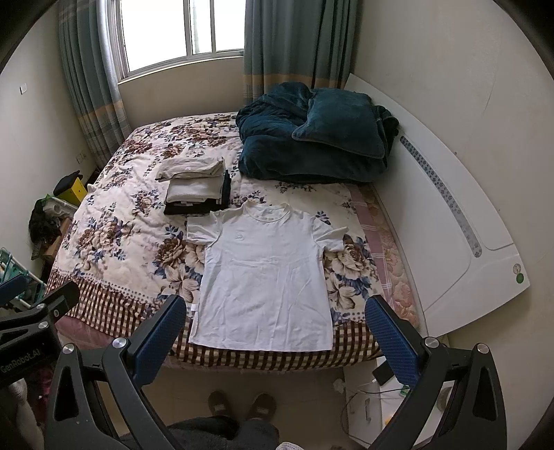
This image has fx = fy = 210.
Between the surface at (101, 167) and the surface at (259, 183), which is further from where the shot was taken?
(A) the surface at (259, 183)
(B) the surface at (101, 167)
(B) the surface at (101, 167)
Between the surface at (412, 106) and the surface at (139, 93), which is further from where the shot was taken?
(A) the surface at (139, 93)
(B) the surface at (412, 106)
(A) the surface at (139, 93)
Between the surface at (284, 69) and the surface at (426, 119), which is further from where the shot was taken?
(A) the surface at (284, 69)
(B) the surface at (426, 119)
(A) the surface at (284, 69)
